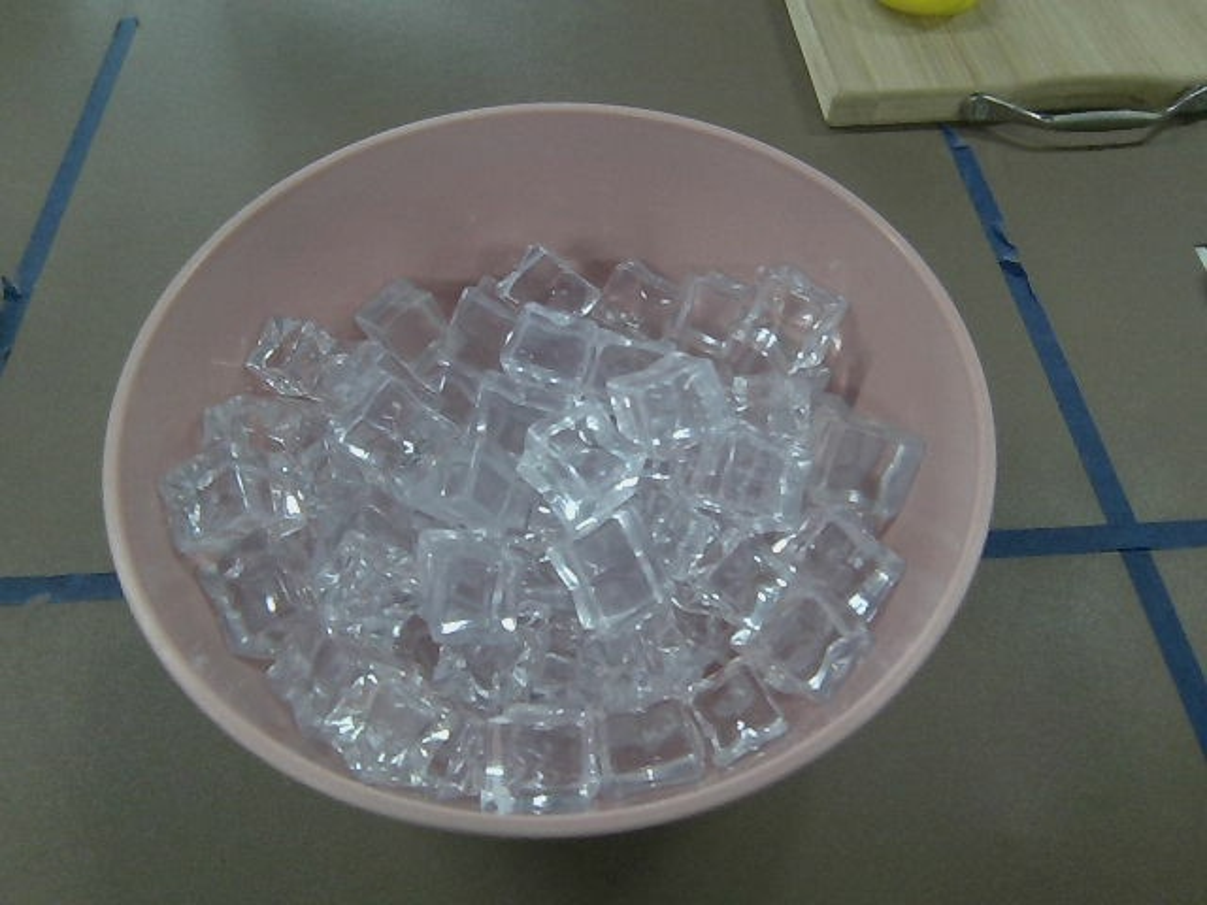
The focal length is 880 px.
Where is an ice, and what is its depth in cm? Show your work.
Position in the image: (404, 319)
Endpoints: (381, 342), (429, 294)
Size in the image = √((429 - 381)² + (342 - 294)²) = 68 px
Physical size ≈ 2.1 cm
Distance = focal length × physical size / size in the image = 880 × 2.1 / 68 = 27.2 cm
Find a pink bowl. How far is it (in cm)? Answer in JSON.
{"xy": [438, 202], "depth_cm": 27.0}
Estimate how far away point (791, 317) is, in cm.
25.8
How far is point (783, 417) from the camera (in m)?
0.24
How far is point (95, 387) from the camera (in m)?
0.32
